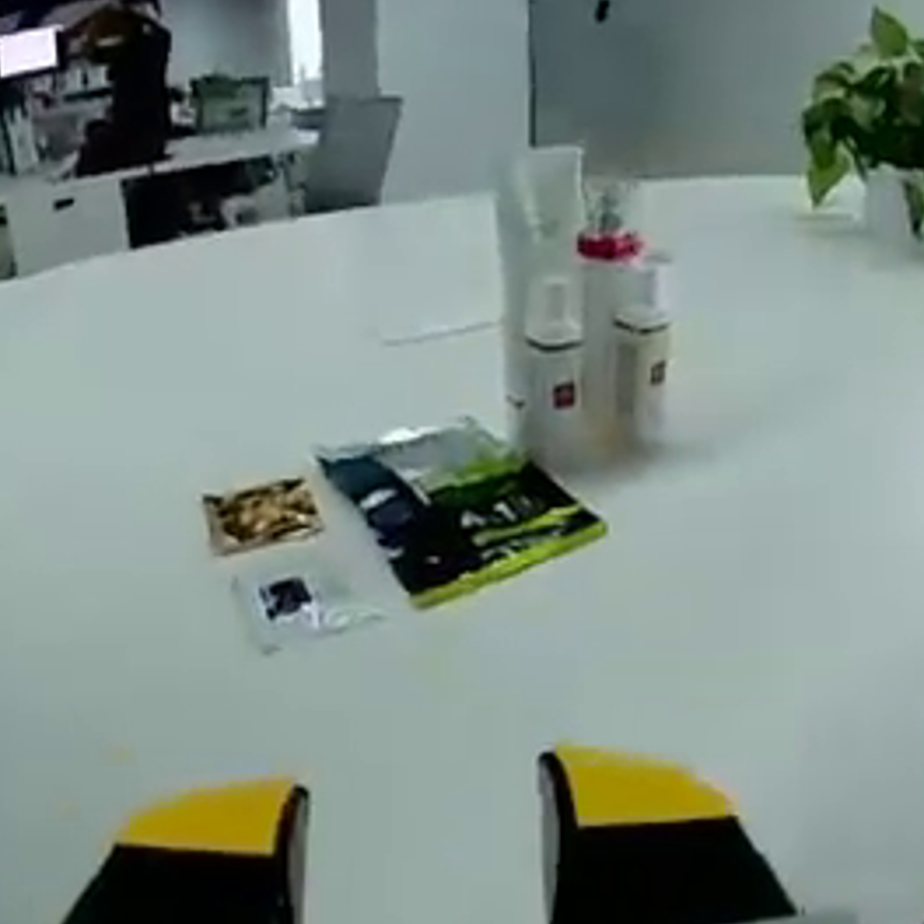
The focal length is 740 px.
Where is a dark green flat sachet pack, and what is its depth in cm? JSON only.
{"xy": [463, 512], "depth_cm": 40.5}
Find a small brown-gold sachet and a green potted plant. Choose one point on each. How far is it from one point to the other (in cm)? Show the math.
Small brown-gold sachet: pixel (264, 516), depth: about 41.5 cm
Green potted plant: pixel (904, 124), depth: about 85.6 cm
Gap in the image plane: about 94.4 cm
Depth gap = 85.6 - 41.5 = 44.1 cm
Distance = sqrt(gap in the image plane^2 + depth gap^2) = sqrt(94.4^2 + 44.1^2) = 104.2 cm
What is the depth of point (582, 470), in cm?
44.3
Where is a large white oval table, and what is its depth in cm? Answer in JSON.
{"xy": [96, 740], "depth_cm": 26.8}
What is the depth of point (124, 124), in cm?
226.0
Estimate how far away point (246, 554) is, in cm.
38.6
